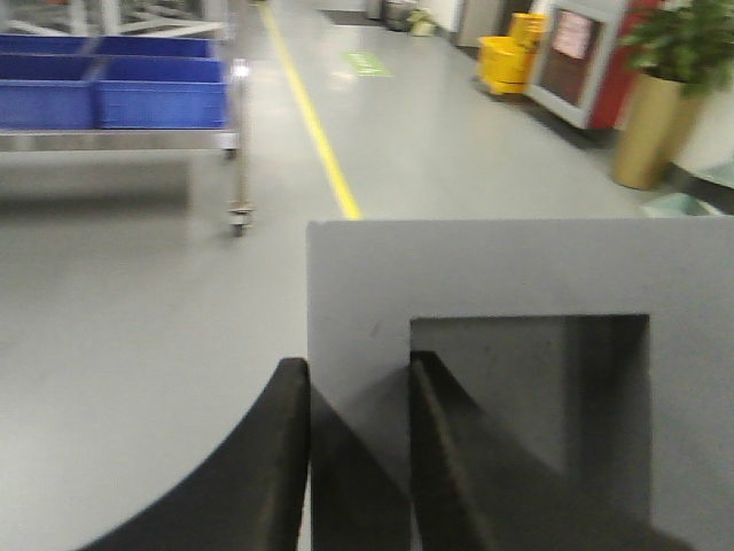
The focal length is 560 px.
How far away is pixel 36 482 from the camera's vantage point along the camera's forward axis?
1.186 m

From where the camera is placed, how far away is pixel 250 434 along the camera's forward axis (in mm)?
90

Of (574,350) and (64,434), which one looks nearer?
(574,350)

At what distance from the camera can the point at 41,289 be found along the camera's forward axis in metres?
1.748

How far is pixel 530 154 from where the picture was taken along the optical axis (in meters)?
3.106

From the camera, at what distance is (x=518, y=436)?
0.139 metres

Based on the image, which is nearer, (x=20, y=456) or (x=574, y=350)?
(x=574, y=350)

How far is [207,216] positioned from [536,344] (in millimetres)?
2185

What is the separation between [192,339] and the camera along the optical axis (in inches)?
63.04

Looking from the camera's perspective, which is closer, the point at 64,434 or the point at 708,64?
the point at 64,434

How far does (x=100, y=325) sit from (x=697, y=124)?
2.624 meters

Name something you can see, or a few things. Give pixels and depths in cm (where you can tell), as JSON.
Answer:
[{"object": "potted plant", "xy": [661, 116], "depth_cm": 257.3}, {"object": "yellow bucket", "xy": [512, 64]}]

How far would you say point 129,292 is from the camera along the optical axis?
1.766m

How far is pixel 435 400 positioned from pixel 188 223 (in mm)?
2161

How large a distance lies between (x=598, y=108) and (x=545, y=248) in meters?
3.360

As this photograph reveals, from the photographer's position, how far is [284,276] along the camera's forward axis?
1911 mm

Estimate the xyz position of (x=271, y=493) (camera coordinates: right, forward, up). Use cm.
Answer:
(-1.0, 7.2, -3.1)

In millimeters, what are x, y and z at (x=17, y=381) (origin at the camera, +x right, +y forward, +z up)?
(-829, 1417, -327)
